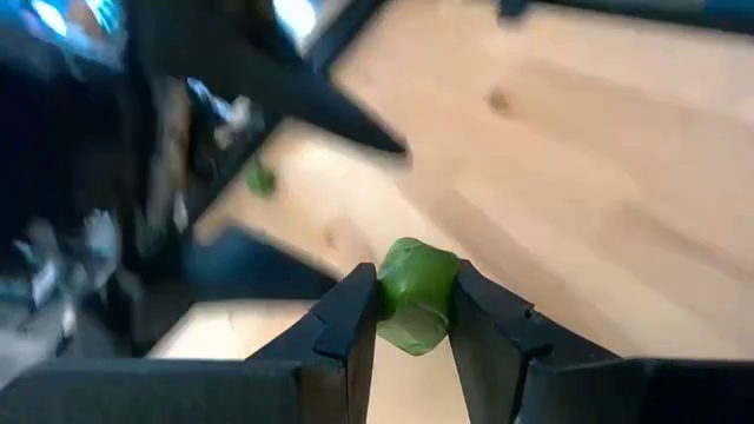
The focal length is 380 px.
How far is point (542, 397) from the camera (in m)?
0.052
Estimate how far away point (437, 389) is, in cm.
21.7
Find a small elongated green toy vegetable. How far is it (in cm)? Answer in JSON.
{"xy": [417, 271], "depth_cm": 9.2}
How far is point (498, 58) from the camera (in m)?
0.311
